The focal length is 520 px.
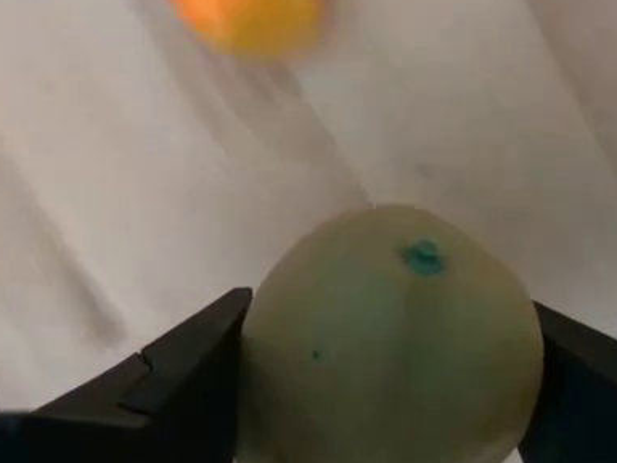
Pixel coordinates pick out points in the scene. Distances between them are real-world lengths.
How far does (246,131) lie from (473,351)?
0.073 m

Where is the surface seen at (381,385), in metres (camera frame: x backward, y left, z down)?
(-0.073, -0.010, 0.021)

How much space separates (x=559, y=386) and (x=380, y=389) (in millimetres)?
27

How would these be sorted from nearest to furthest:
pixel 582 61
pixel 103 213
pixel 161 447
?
pixel 161 447, pixel 582 61, pixel 103 213

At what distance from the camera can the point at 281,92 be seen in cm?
11.5

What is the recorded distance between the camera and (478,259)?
0.082 meters

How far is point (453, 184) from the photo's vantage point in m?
0.108

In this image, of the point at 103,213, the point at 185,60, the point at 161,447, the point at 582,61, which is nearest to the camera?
the point at 161,447

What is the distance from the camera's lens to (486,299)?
7.7 cm

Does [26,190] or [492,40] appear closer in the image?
[492,40]

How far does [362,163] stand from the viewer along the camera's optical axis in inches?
4.47

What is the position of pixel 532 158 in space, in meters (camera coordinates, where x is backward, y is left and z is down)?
(-0.100, -0.044, -0.014)

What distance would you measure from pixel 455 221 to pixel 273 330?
51 mm

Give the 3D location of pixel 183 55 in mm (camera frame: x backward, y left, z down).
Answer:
(-120, 29, -41)

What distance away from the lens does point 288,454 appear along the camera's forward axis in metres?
0.078

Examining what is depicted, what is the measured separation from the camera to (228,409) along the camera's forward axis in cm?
8.5

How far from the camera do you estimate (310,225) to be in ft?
0.407

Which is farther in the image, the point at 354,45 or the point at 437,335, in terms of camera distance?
the point at 354,45

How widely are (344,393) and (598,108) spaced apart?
69 millimetres

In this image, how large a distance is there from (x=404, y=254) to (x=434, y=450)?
28mm

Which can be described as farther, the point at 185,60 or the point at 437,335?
the point at 185,60

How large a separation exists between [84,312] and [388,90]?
11.9cm

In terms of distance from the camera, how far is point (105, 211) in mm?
147
